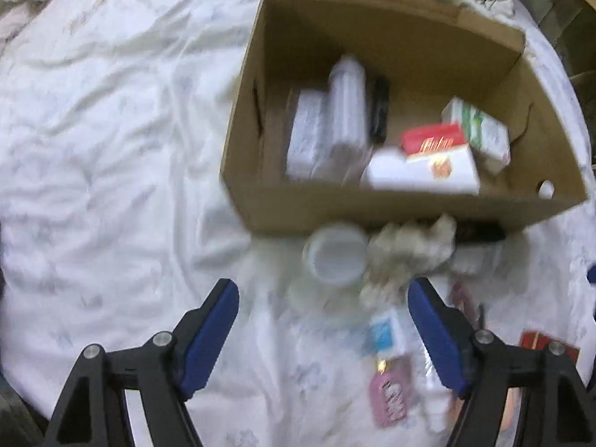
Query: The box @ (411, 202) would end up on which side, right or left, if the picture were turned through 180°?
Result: Left.
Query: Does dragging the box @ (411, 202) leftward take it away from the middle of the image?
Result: No.
